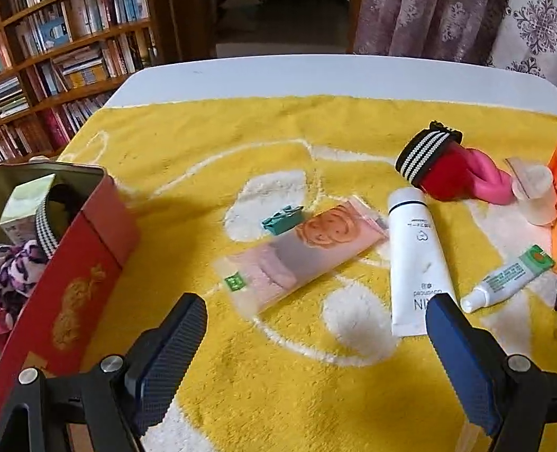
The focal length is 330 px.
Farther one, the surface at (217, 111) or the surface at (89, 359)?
The surface at (217, 111).

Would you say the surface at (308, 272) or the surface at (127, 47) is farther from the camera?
The surface at (127, 47).

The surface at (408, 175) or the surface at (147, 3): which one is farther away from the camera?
The surface at (147, 3).

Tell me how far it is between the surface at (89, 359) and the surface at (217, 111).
27.9 centimeters.

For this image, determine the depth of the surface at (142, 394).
6.8 centimeters.

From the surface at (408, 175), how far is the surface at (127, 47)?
144.8 centimeters.

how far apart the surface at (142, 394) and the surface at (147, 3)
140.9 centimeters.

